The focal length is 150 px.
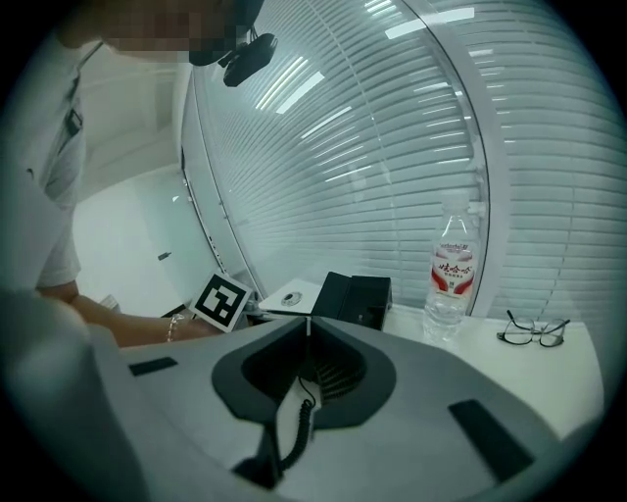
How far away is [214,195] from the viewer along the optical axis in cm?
87.6

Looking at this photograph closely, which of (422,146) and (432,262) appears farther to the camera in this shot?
(422,146)

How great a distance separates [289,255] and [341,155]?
1.294ft

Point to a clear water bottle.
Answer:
(451, 271)

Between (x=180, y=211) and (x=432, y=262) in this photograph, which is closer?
(x=432, y=262)

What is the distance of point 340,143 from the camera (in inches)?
10.47

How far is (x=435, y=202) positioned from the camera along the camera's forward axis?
0.666 feet

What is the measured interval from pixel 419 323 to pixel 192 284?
3.060m

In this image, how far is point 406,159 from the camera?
20.5 cm

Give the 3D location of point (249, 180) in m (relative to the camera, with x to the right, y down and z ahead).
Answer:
(-0.257, -0.270, 0.534)

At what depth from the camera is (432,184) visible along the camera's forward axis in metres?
0.195

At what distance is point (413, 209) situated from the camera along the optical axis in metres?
0.233

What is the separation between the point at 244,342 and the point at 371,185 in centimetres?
30.5

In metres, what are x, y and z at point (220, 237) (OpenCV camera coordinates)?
(-0.820, -0.095, 1.183)

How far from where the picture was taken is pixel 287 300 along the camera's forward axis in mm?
422

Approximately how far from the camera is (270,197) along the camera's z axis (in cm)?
49.0

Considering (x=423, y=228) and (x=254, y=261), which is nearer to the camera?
(x=423, y=228)

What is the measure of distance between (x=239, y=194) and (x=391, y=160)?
25.42 inches
